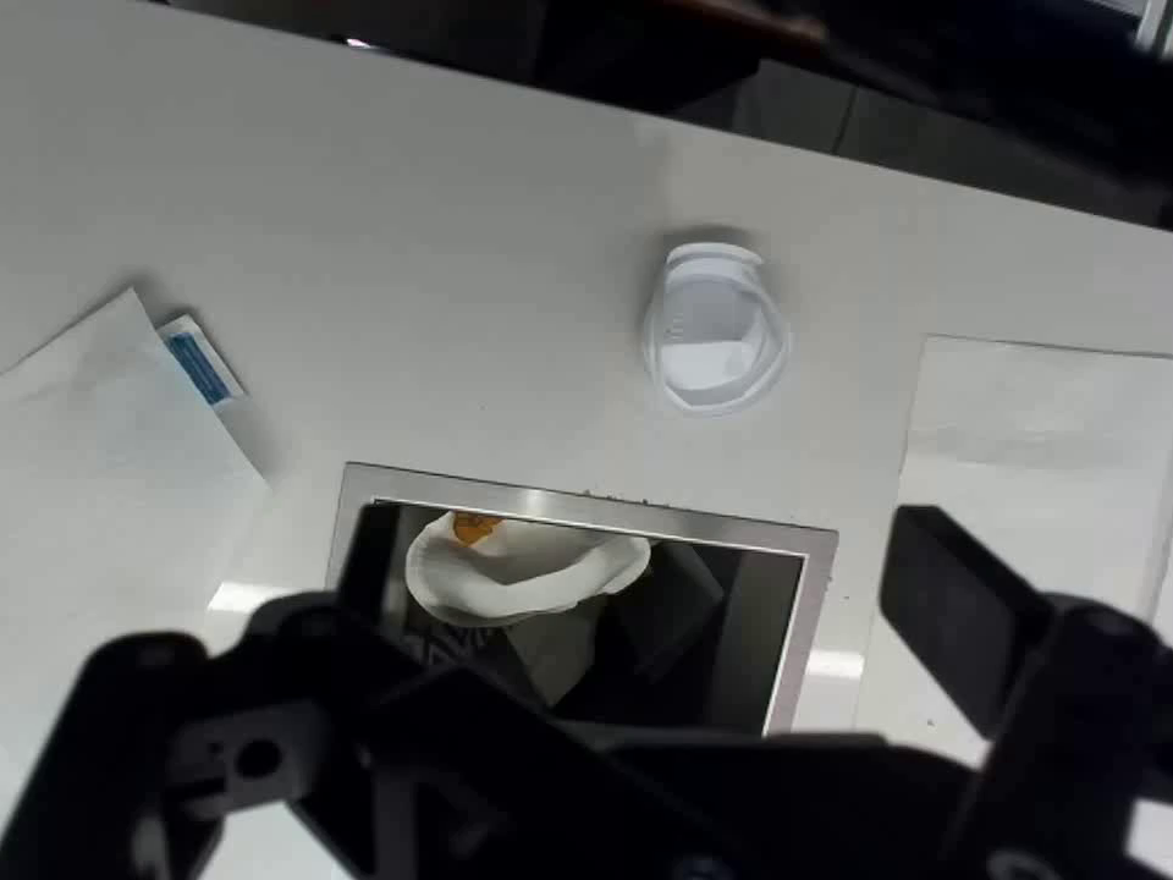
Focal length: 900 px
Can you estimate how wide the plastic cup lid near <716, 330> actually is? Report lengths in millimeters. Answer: 78
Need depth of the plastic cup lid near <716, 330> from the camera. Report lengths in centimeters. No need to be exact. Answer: 48
